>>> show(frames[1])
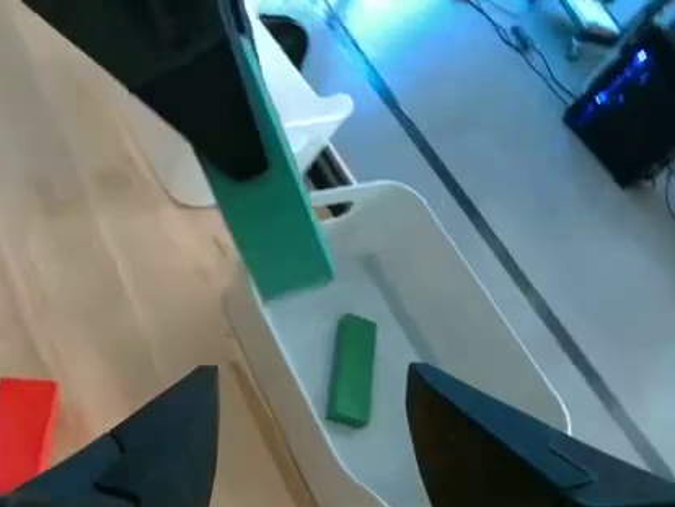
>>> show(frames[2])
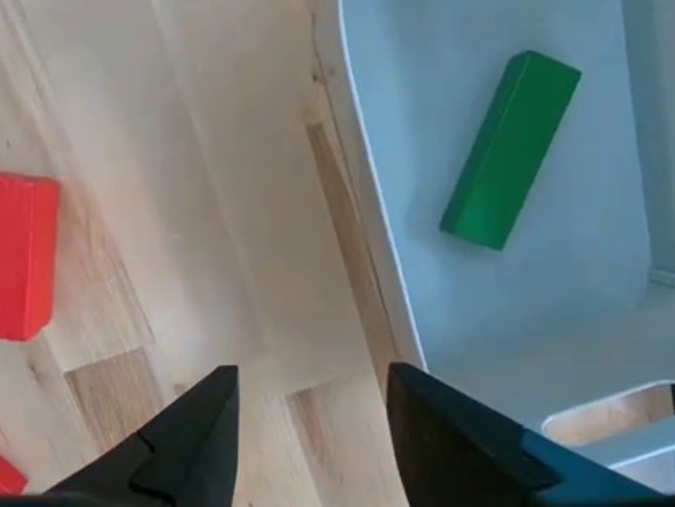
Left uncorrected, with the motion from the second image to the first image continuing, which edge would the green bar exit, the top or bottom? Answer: Bottom
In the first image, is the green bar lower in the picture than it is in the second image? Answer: Yes
